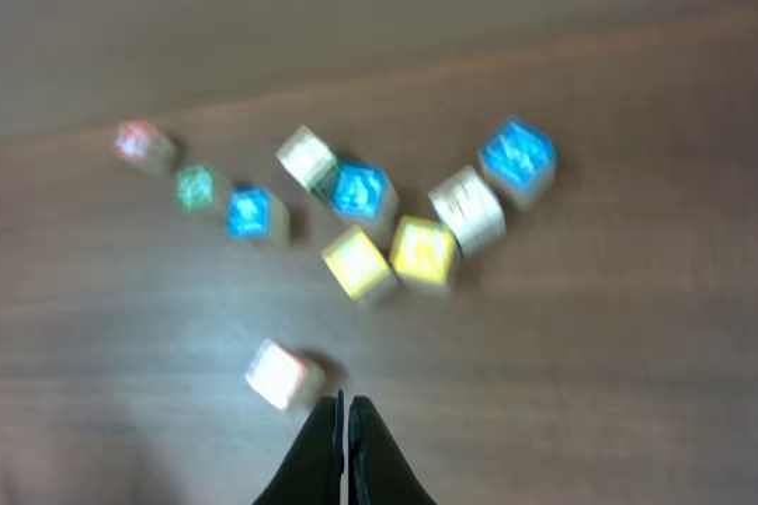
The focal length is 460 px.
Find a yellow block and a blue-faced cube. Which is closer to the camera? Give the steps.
Yellow block: at (357, 264), depth ≈ 27.5 cm
Blue-faced cube: at (257, 219), depth ≈ 30.9 cm
Compare the depths: 27.5 < 30.9
Closer: yellow block
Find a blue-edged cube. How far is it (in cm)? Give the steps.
Pixel: (308, 159)
Opposite edges: (297, 180), (328, 148)
Size in the image = √((328 − 297)² + (180 − 148)²) = 45 px
Real size ≈ 3.0 cm
Depth = focal length × real size / size in the image = 460 × 3.0 / 45 = 30.7 cm
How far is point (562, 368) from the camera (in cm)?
24.8
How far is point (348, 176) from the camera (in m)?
0.294
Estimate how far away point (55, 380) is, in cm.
36.9
